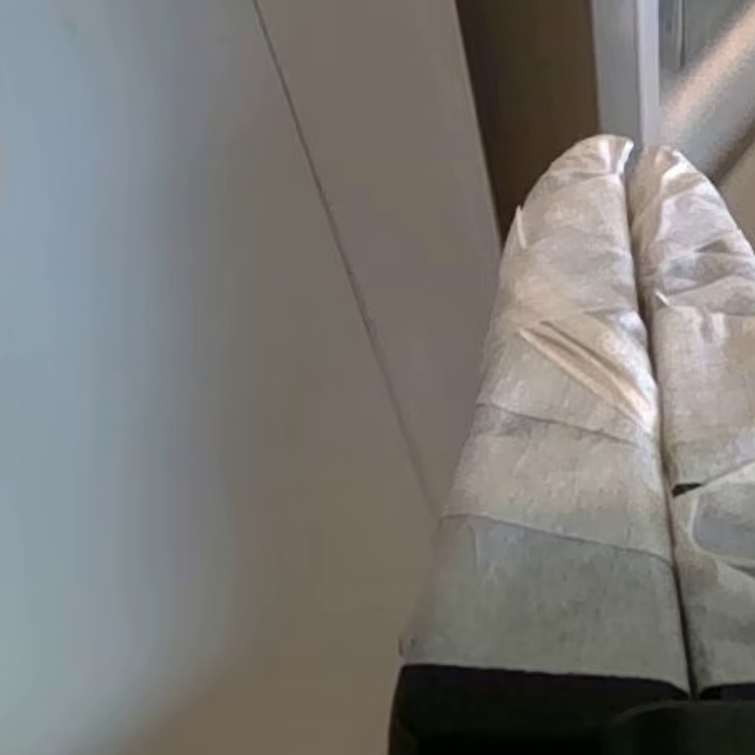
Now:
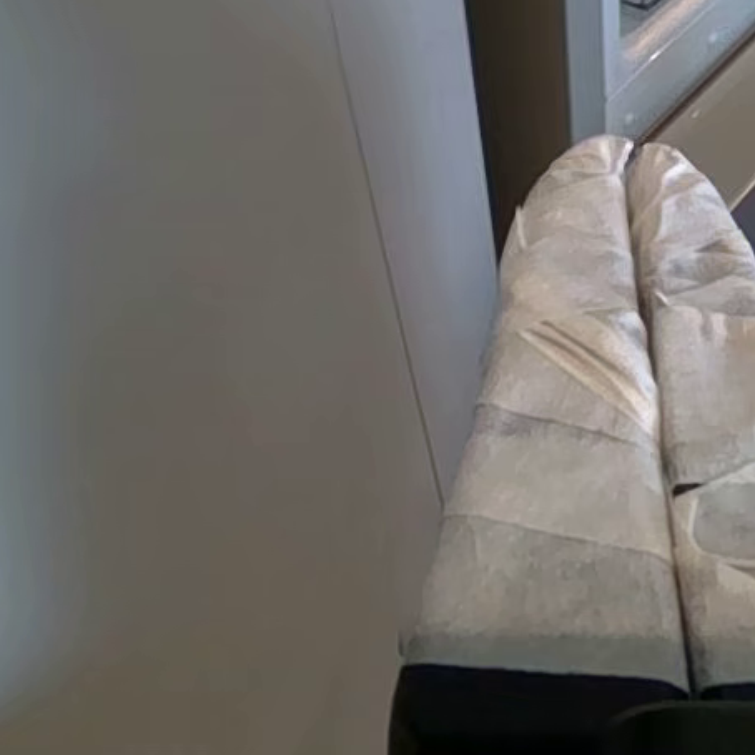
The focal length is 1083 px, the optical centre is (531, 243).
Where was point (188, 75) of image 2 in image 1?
[134, 273]
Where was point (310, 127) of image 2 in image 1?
[296, 287]
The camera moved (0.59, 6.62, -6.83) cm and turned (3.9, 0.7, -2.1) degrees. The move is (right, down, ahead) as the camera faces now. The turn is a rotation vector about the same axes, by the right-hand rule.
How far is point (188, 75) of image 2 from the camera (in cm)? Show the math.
In image 1: (134, 273)
Lens distortion: small
Without the rotation = (134, 273) rotated by (-3.9, -0.7, 2.1) degrees = (115, 332)
Shift in y = 332 - 75 = 257 px
Pixels from centre = 332 - 243 = 89 px
Depth = (focal length * move down - pixels from centre * move ahead) / shift = (1083 * 6.62 - 89 * (-6.83)) / 257 = (7169.46 - (-607.87)) / 257 = 7777.33 / 257 = 30.3 cm
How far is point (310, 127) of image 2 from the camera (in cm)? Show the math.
In image 1: (296, 287)
Lens distortion: small
Without the rotation = (296, 287) rotated by (-3.9, -0.7, 2.1) degrees = (278, 352)
Shift in y = 352 - 127 = 225 px
Pixels from centre = 352 - 243 = 109 px
Depth = (focal length * move down - pixels from centre * move ahead) / shift = (1083 * 6.62 - 109 * (-6.83)) / 225 = (7169.46 - (-744.47)) / 225 = 7913.93 / 225 = 35.2 cm
